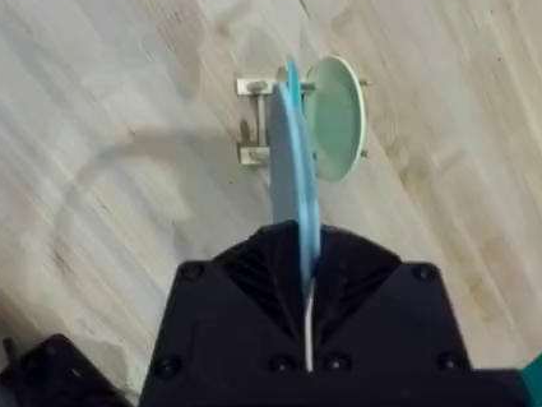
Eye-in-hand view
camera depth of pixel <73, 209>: 0.453 m
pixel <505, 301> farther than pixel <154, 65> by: 0.153 m
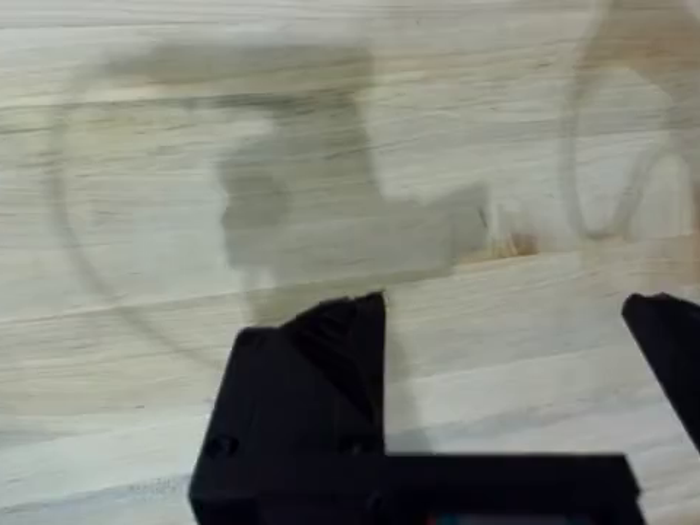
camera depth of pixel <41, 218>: 0.365 m
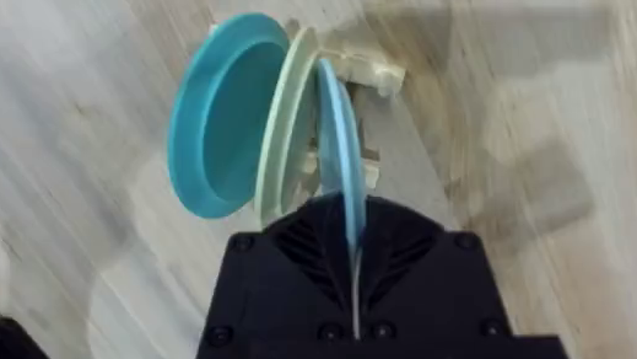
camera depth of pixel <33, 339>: 0.417 m
